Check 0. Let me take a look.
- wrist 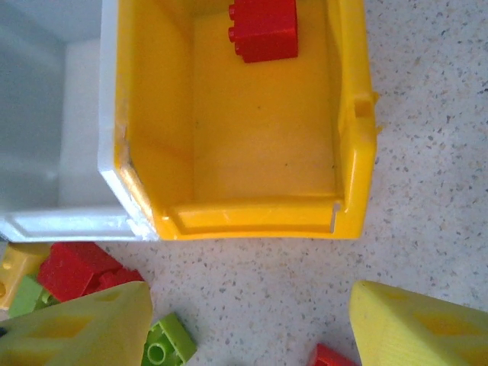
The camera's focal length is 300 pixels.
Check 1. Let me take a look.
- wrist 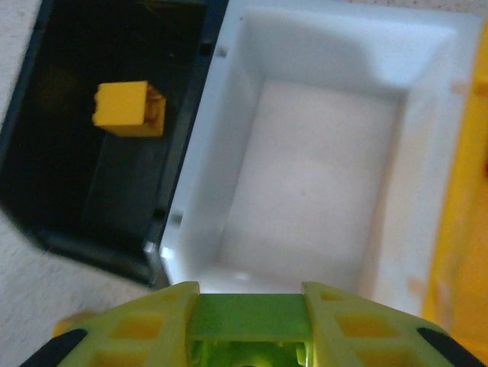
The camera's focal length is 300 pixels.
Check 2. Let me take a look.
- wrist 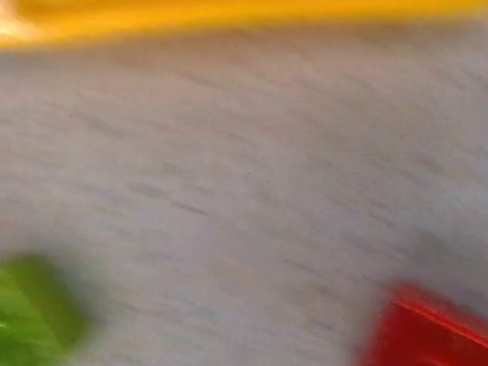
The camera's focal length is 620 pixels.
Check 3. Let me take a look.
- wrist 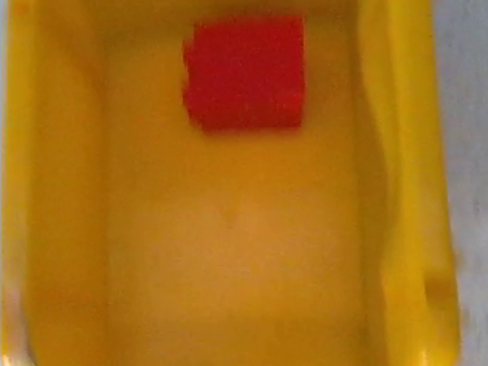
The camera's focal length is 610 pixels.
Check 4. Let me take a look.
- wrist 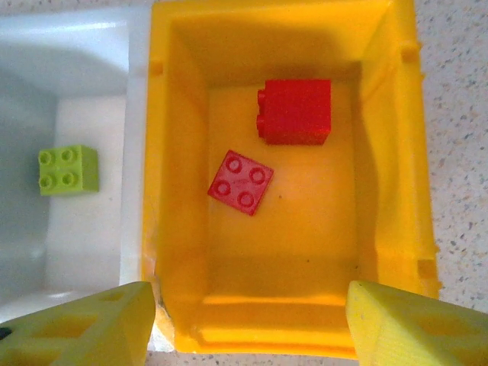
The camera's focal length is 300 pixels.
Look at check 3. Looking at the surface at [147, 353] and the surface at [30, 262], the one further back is the surface at [147, 353].
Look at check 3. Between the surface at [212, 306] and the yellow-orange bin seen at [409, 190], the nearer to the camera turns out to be the yellow-orange bin seen at [409, 190].
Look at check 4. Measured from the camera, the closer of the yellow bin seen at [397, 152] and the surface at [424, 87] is the yellow bin seen at [397, 152].
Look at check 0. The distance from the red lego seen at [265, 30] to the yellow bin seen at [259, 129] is 6.3 centimetres.
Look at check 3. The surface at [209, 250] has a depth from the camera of 23.7 centimetres.
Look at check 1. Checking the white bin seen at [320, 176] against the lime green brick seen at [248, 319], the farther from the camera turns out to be the white bin.
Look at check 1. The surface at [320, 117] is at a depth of 21.7 centimetres.
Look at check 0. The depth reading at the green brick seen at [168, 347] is 19.3 centimetres.
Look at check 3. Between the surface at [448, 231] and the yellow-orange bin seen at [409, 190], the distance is 1.4 centimetres.
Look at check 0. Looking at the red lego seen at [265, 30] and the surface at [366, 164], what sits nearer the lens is the surface at [366, 164].
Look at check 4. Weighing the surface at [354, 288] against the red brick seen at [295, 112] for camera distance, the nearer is the surface at [354, 288].
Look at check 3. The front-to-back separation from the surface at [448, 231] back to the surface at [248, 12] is 8.4 centimetres.
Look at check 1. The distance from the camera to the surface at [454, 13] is 13.4 centimetres.
